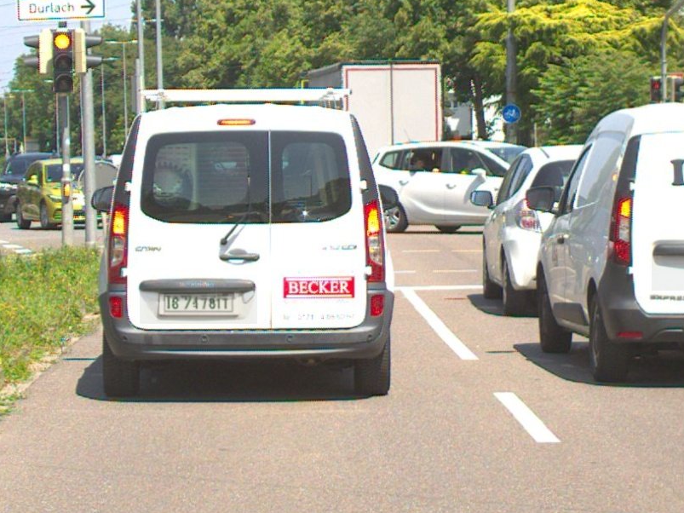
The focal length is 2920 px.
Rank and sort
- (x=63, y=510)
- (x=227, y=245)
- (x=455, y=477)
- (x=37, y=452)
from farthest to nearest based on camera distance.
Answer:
(x=227, y=245) → (x=37, y=452) → (x=455, y=477) → (x=63, y=510)

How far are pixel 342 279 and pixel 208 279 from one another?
793 mm

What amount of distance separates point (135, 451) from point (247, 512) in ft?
8.33

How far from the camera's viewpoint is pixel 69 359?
20515 mm

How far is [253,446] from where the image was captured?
49.2 feet

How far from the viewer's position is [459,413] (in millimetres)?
16535

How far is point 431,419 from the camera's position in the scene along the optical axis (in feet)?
53.2

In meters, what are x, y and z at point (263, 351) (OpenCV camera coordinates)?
(-0.46, 0.55, 17.10)

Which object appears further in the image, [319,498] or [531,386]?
[531,386]

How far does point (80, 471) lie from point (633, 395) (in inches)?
200

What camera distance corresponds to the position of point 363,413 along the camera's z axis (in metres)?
16.6

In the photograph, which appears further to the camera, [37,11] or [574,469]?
[37,11]

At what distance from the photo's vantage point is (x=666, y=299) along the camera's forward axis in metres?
18.2

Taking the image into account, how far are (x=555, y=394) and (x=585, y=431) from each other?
7.29ft

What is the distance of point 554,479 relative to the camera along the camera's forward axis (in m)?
13.3

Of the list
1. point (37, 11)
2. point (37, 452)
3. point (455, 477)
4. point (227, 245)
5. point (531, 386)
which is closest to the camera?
point (455, 477)

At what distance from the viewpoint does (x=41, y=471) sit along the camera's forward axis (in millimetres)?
13727

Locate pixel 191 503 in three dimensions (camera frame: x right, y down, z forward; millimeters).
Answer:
(-650, 1055, 12599)

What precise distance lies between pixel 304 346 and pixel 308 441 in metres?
1.99

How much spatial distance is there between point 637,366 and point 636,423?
8.52 ft

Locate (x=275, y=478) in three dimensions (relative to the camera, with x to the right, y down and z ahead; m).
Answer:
(-0.31, 1.01, 13.44)

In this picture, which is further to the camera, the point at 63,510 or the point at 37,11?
the point at 37,11

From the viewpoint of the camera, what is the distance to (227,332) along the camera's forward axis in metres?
17.2
